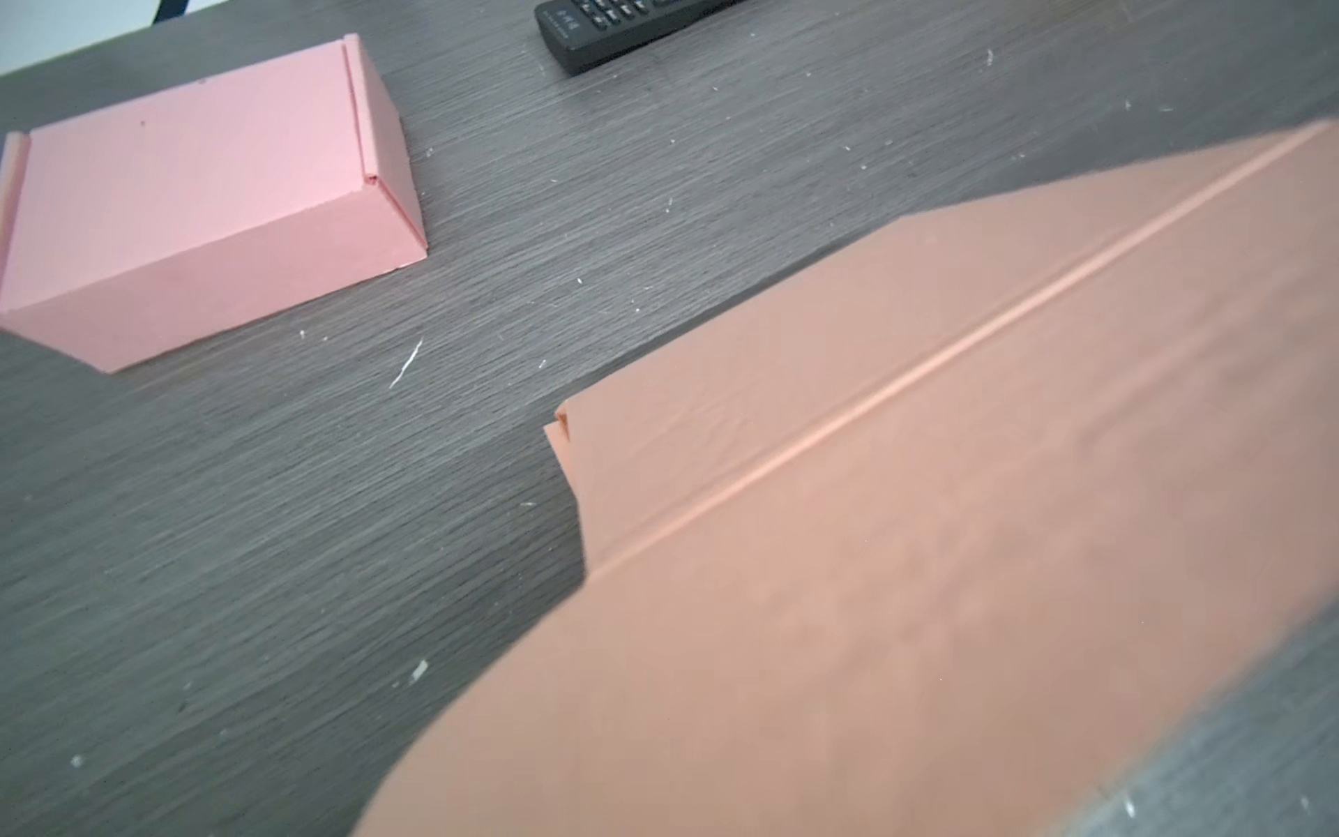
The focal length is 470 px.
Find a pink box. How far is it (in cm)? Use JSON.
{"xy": [211, 201], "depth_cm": 19.4}
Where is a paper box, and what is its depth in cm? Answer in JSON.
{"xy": [802, 640], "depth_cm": 5.2}
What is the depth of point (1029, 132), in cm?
24.1
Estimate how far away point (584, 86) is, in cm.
27.2
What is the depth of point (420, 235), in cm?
22.5
